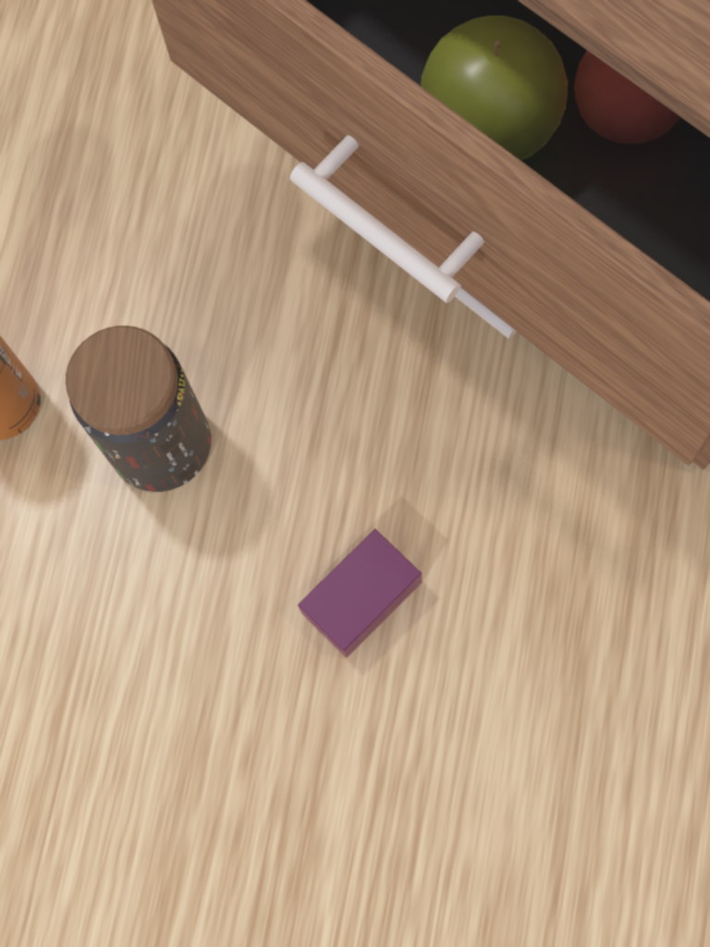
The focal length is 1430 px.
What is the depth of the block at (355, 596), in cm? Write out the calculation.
True size ≈ 6.8 cm
Opposite edges: (320, 632), (399, 553)
Size in the image = √((399 - 320)² + (632 - 553)²) = 112 px
Depth = focal length × true size / size in the image = 1430 × 6.8 / 112 = 86.8 cm
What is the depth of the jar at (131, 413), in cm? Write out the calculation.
True size ≈ 6.4 cm
Opposite edges: (94, 442), (184, 375)
Size in the image = √((184 - 94)² + (442 - 375)²) = 112 px
Depth = focal length × true size / size in the image = 1430 × 6.4 / 112 = 81.7 cm
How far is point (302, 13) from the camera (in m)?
0.65
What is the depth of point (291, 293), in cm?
95.5
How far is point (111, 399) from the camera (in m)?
0.80
